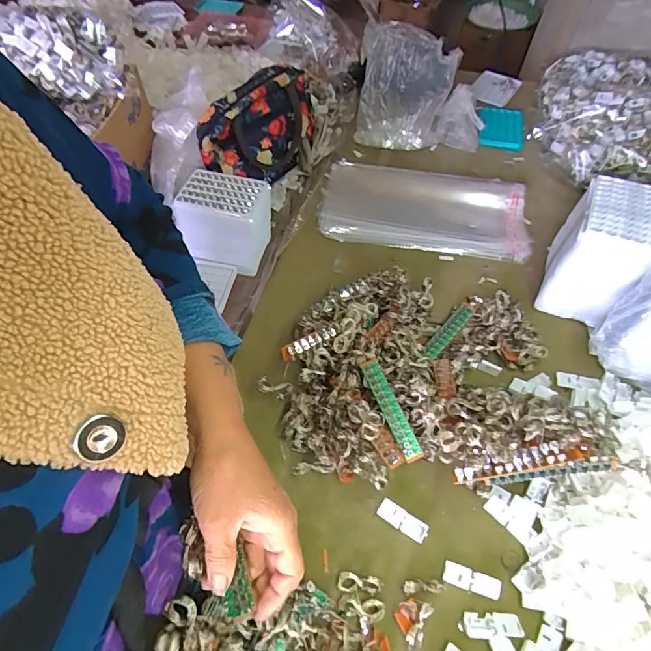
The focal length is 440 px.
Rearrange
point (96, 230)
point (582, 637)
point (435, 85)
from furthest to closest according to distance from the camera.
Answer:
point (435, 85) > point (582, 637) > point (96, 230)

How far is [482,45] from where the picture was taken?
7.064 feet

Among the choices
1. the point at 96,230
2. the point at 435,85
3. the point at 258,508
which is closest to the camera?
the point at 96,230

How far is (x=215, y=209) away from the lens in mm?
667

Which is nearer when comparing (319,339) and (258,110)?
(319,339)

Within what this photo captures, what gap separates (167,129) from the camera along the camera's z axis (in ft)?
2.331

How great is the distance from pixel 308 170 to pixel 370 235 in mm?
202

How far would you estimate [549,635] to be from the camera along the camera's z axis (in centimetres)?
42.5

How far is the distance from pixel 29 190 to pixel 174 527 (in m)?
0.268

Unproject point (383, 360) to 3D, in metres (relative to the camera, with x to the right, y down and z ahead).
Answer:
(0.077, 0.047, 0.580)

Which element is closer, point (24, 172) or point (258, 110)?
point (24, 172)

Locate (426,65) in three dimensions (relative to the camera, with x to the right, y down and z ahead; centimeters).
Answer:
(18.0, -46.1, 77.9)

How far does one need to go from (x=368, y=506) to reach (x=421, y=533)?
0.062 meters

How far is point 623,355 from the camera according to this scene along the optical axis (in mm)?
554

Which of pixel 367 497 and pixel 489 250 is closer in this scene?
pixel 367 497

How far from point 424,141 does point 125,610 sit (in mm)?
866

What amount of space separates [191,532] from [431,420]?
0.918ft

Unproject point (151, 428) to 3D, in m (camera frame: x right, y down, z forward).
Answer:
(-0.095, 0.056, 0.240)

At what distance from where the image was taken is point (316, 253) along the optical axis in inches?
27.61

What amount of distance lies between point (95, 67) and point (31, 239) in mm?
657

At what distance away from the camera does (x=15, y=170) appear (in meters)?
0.188

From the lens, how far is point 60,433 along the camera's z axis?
21.0 cm

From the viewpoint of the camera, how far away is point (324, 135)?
2.738 feet
